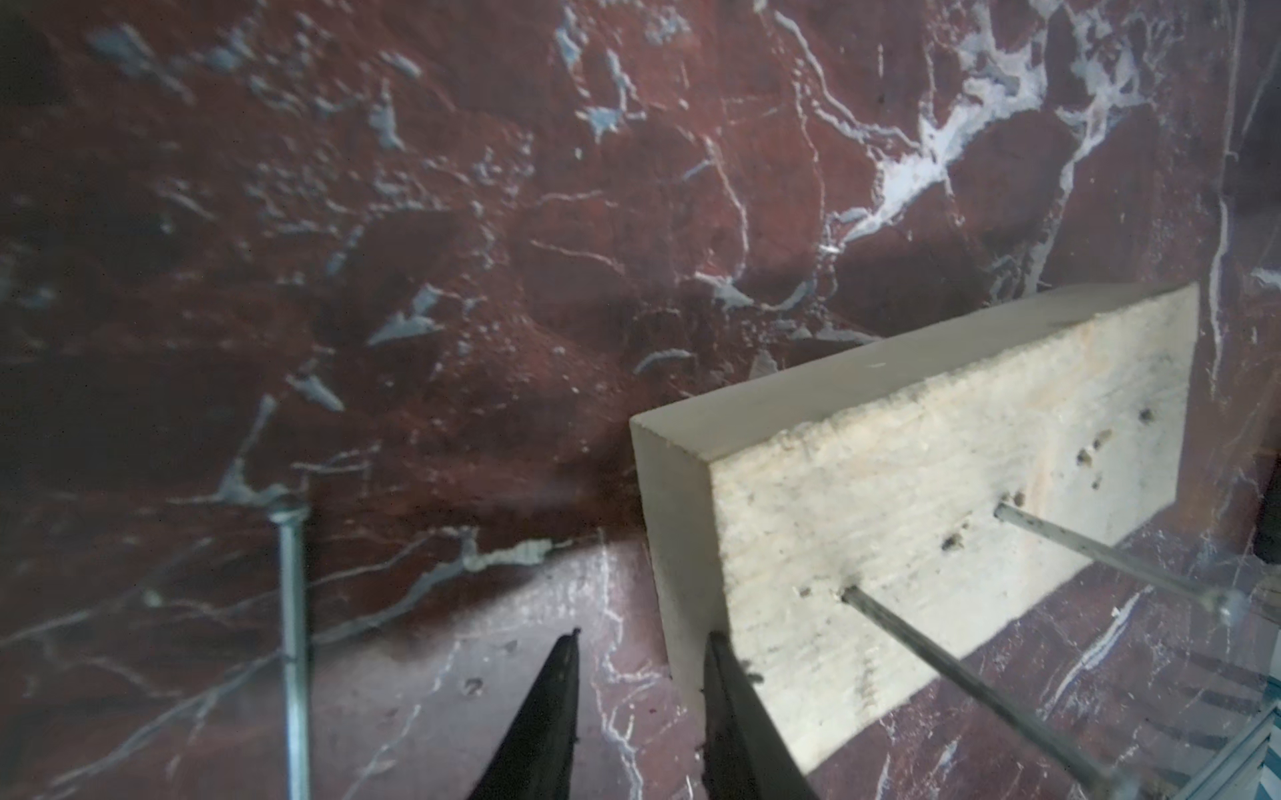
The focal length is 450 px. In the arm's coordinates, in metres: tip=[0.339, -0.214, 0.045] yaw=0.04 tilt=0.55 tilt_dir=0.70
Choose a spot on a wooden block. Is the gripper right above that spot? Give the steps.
Wooden block: at (902, 485)
Spot straight below the gripper: (595, 586)
Offset right in the picture ≈ 0.061 m
Offset up in the picture ≈ 0.030 m
Picture right, in the arm's axes = (cos(yaw), sin(yaw)) = (cos(0.04), sin(0.04)) = (0.999, 0.040)
Picture up, in the arm's axes = (-sin(yaw), cos(yaw)) = (-0.040, 0.999)
Move = offset right * picture right + offset up * picture up = 0.061 * (0.999, 0.040) + 0.030 * (-0.040, 0.999) = (0.060, 0.032) m
New position = tip + move = (0.339, -0.214) + (0.060, 0.032) = (0.399, -0.182) m
Distance to move = sqrt(0.060^2 + 0.032^2) = 0.068 m
Lined up (within 0.02 m)? 0.068 >= 0.02, so no
